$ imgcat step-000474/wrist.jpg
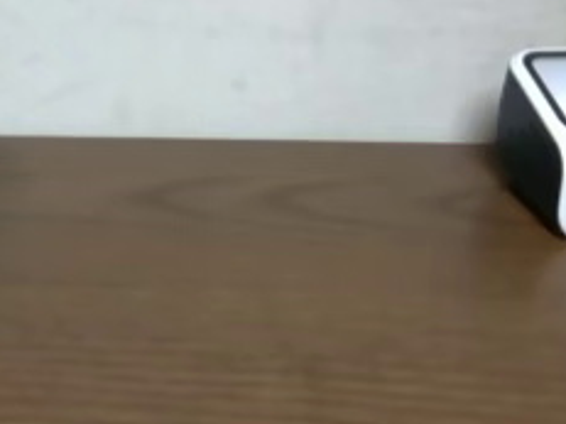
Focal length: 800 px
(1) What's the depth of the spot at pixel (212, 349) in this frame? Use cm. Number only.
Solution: 38.9
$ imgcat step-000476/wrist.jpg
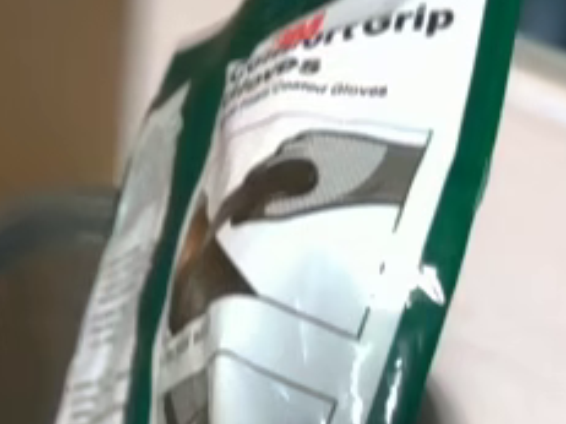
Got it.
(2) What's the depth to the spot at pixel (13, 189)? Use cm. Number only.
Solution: 68.4
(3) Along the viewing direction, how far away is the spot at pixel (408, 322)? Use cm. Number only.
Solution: 10.8
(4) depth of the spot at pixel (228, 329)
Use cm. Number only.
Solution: 11.3
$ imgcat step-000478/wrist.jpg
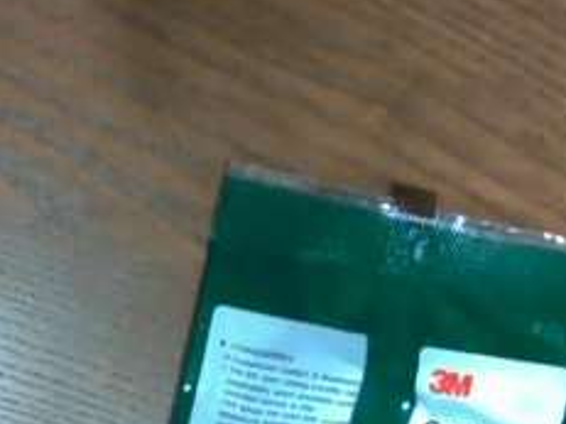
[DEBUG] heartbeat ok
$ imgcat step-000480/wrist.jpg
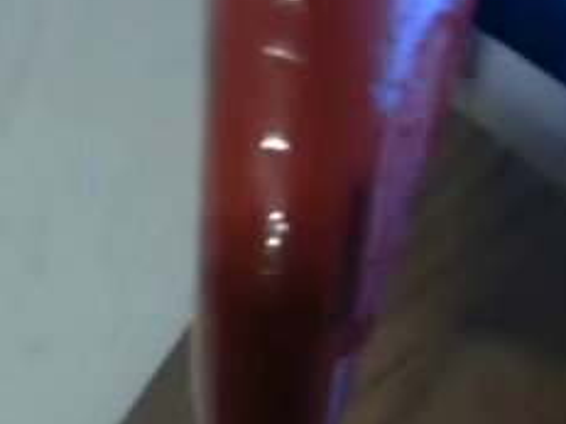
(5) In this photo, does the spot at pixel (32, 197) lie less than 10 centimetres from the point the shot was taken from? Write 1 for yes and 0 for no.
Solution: 0
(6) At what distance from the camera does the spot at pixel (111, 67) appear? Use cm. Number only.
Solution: 16.4
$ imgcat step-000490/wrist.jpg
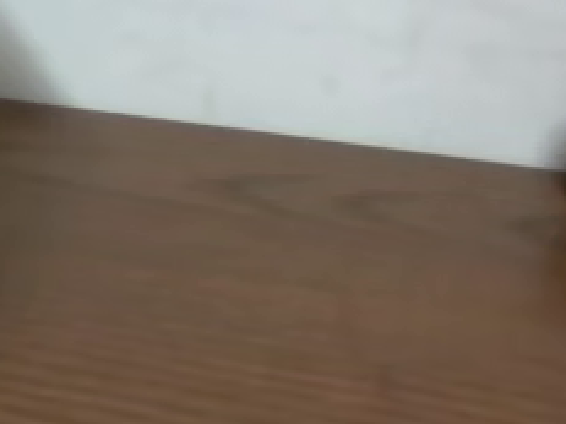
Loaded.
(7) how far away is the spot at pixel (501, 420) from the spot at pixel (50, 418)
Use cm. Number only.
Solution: 20.1
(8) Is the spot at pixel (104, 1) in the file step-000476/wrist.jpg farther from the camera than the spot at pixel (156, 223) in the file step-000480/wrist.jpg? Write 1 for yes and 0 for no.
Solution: 1
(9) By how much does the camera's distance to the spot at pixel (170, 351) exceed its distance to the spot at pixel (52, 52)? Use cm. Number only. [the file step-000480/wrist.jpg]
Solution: 11.1
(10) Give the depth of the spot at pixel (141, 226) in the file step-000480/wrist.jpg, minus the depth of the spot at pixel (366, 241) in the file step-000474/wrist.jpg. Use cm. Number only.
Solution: -28.5
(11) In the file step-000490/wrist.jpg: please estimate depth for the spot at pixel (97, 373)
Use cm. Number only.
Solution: 35.3
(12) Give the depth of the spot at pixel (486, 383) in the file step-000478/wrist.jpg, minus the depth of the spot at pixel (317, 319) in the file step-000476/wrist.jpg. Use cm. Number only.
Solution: 15.6
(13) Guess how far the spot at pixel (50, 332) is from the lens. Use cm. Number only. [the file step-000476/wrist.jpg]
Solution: 54.6
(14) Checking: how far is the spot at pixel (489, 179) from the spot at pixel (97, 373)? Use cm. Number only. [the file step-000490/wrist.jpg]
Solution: 35.1
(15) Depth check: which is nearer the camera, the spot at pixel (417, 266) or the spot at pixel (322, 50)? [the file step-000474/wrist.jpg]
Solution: spot at pixel (417, 266)
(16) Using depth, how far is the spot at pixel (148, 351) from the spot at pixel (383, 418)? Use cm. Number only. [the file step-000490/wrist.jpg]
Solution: 11.3
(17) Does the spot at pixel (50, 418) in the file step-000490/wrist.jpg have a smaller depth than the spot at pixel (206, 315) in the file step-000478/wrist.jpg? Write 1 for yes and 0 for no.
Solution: 0
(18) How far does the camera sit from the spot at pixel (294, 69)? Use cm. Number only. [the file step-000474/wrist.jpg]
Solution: 60.3
